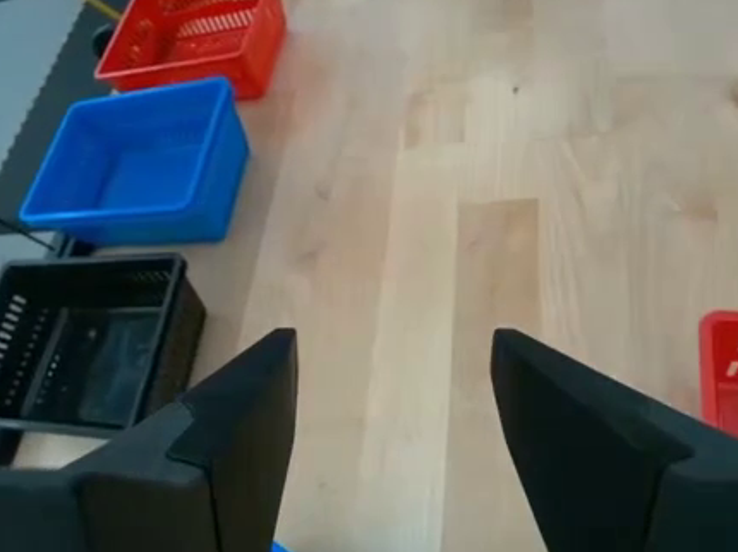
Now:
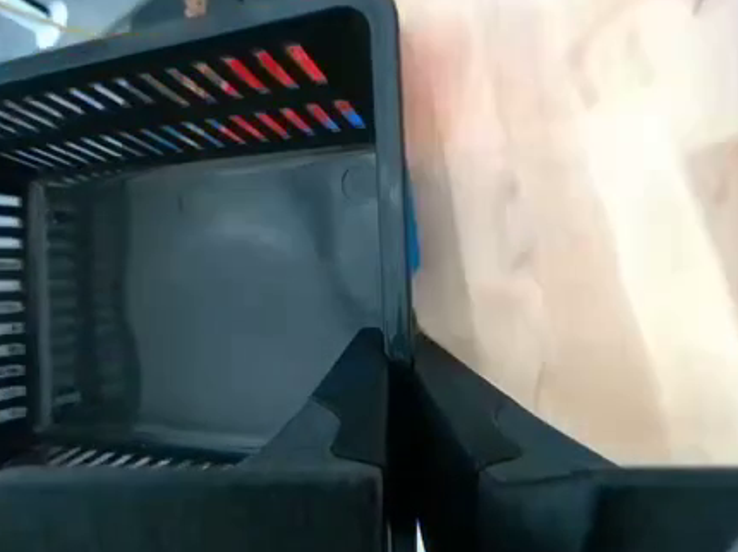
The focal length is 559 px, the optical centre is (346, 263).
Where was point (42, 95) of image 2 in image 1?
moved
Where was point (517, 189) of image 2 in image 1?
[329, 196]
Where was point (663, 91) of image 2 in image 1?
[466, 150]
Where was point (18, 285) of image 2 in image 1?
out of view
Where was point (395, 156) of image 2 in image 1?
moved
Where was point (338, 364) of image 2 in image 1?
on the gripper
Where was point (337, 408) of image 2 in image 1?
on the gripper
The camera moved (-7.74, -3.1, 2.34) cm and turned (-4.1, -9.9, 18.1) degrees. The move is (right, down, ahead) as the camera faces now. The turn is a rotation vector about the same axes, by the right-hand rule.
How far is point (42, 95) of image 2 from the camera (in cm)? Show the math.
In image 1: it moved, so can't triangulate
Depth by eye ≈ 14.3 cm
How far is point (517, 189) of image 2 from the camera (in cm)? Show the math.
In image 1: (329, 196)
Lens distortion: small
With the camera's turn undone = (329, 196) rotated by (4.1, 9.9, -18.1) degrees = (398, 148)
Disparity in x = 398 − 517 = -119 px
Pixels from centre = 398 − 346 = 52 px
Depth = (focal length × move right − pixels from centre × move ahead) / disparity = (559 × (-7.74) − 52 × 2.34) / (-119) = (-4326.66 − 121.68) / (-119) = -4448.34 / (-119) = 37.4 cm
